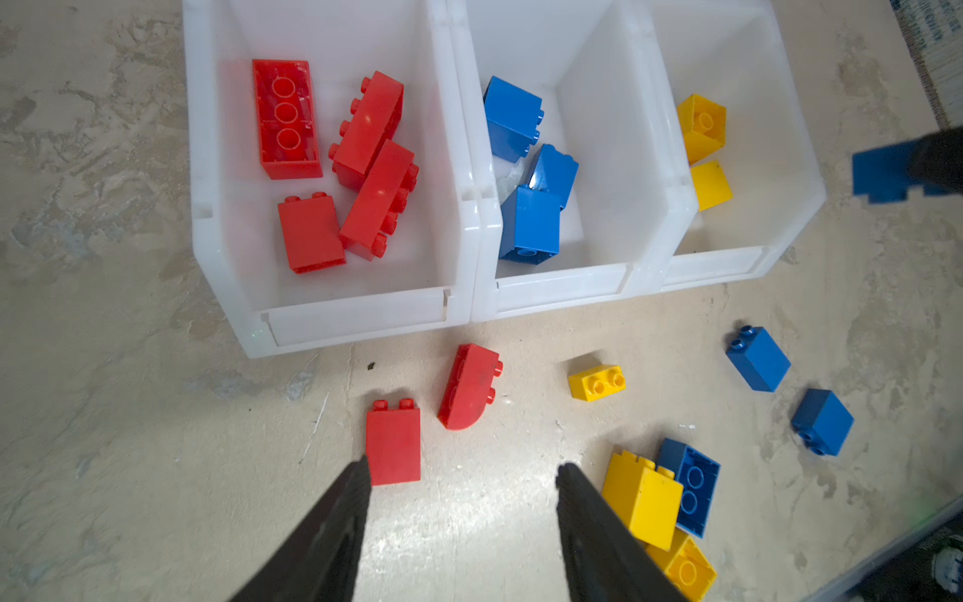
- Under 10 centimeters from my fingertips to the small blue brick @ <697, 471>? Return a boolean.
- false
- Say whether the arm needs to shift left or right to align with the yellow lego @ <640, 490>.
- With respect to the fingers, the yellow lego @ <640, 490> is located on the right.
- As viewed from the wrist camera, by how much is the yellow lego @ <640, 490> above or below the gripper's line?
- On the wrist cam picture, the yellow lego @ <640, 490> is away from where the fingers aim, vertically, by 11.0 centimeters down.
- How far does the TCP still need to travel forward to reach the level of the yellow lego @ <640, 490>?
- The forward distance from the fingertips along the gripper's axis to the yellow lego @ <640, 490> is 7.3 centimeters.
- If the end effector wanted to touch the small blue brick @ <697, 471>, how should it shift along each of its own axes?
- Using the gripper's own axes, the move from the fingertips to the small blue brick @ <697, 471> is 16.2 centimeters right, 12.1 centimeters down and 9.3 centimeters forward.
